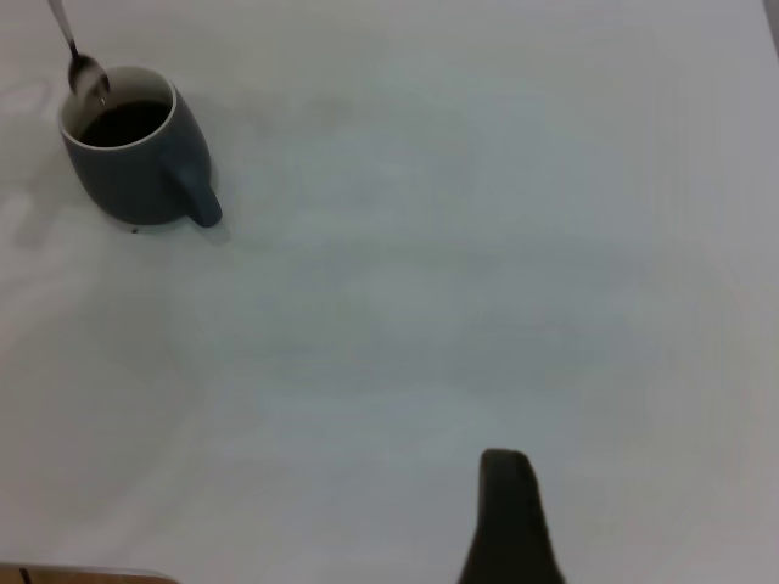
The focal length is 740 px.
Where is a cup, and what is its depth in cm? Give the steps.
Position in the image: (132, 152)
Opposite edges: (84, 185), (198, 128)
Size in pixels = √((198 − 84)² + (185 − 128)²) = 127 px
Real size ≈ 9.0 cm
Depth = focal length × real size / size in pixels = 740 × 9.0 / 127 = 52.4 cm
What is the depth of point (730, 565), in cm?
44.2
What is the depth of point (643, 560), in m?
0.443
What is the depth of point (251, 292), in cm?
53.2
